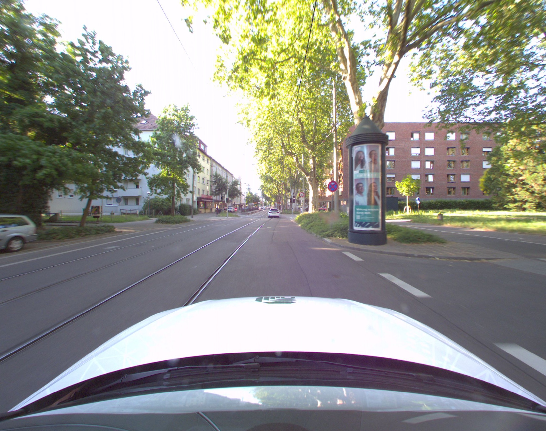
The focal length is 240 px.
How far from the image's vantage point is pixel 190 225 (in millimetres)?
20879

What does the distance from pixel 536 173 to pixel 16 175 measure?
53.8 meters

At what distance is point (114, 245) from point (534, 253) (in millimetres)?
14818

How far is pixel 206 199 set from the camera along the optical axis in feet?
194

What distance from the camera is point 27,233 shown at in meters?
9.85

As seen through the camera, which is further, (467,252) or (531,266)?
(467,252)

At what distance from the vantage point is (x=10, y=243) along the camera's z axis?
9.25 meters

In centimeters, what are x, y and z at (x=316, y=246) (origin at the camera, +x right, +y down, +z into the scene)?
(174, 122, 989)

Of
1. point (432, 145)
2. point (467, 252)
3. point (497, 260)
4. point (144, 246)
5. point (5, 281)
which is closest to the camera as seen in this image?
point (5, 281)

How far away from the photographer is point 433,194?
180ft

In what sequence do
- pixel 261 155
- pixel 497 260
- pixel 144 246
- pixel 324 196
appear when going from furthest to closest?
pixel 324 196, pixel 261 155, pixel 144 246, pixel 497 260

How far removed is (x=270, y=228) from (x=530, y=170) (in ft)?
127

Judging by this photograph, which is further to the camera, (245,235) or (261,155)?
(261,155)

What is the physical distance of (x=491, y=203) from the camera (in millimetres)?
38253

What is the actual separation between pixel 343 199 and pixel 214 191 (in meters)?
31.3

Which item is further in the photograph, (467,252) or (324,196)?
(324,196)

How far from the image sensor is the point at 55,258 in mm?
7500

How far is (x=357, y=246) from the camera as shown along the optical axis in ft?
30.1

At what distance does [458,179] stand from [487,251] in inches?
2336

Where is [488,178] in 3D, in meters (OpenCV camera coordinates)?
(34.84, -5.99, 39.04)

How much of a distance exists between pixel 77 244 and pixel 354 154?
13011 mm

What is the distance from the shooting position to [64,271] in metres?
5.87

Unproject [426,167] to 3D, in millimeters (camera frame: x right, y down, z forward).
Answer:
(34900, -10903, 54616)
